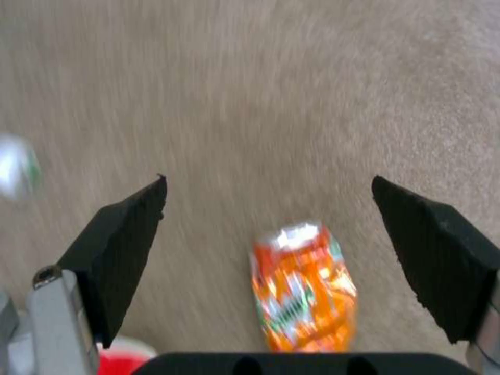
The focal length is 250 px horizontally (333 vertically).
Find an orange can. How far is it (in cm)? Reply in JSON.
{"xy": [302, 289], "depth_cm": 22.3}
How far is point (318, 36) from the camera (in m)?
0.306
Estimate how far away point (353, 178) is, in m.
0.265
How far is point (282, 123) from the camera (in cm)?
26.8
